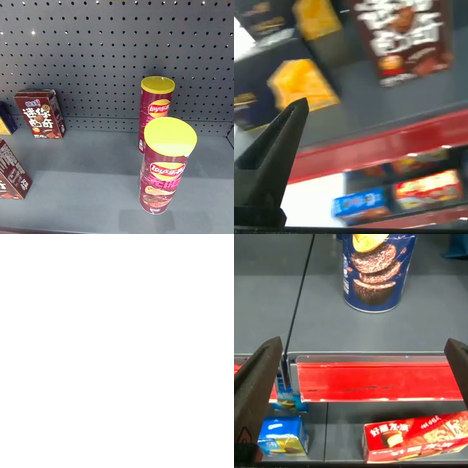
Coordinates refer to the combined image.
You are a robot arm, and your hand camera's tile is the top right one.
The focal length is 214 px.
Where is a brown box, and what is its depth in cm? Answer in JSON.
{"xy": [402, 39], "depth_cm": 22.7}
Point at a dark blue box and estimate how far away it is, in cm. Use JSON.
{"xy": [263, 87], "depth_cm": 26.7}
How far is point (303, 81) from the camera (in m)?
0.262
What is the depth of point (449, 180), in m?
0.518
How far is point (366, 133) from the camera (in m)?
0.257
